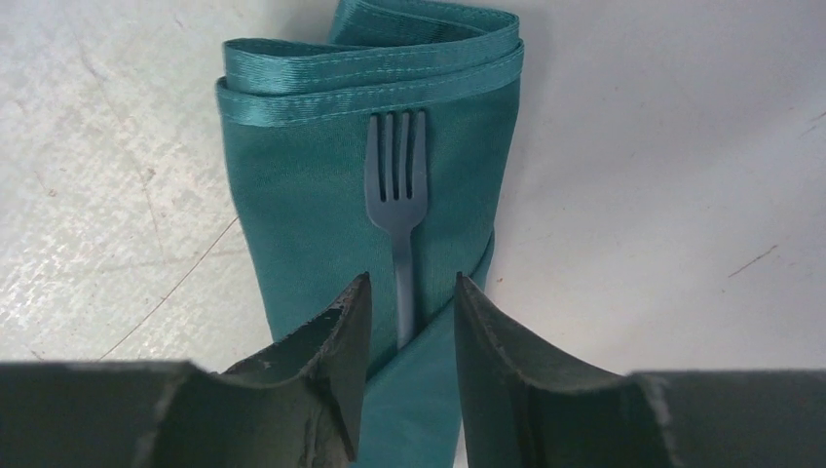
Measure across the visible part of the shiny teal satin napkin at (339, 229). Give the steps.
Real size ≈ 9.4 cm
Endpoints: (239, 220), (491, 243)
Apparent size = √((491 - 239)² + (243 - 220)²) = 253 px
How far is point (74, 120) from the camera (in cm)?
14.2
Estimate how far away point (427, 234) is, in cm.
15.8
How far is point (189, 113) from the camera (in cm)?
14.5
